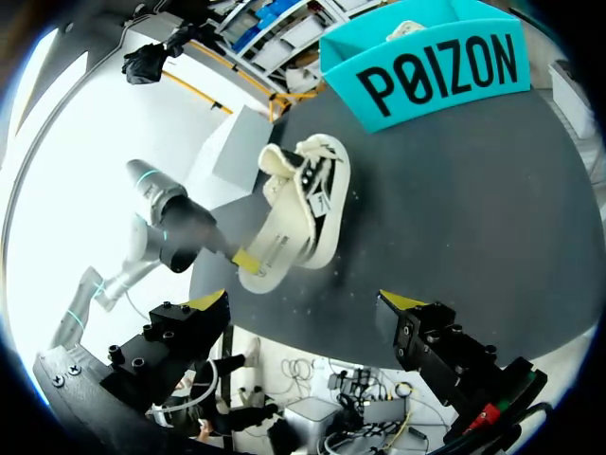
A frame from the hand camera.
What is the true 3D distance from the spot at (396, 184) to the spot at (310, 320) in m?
0.256 metres
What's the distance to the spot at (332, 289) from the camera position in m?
0.296 metres
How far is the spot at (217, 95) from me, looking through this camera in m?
1.781 metres
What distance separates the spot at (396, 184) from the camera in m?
0.282 metres
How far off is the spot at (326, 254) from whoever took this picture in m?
0.303 metres
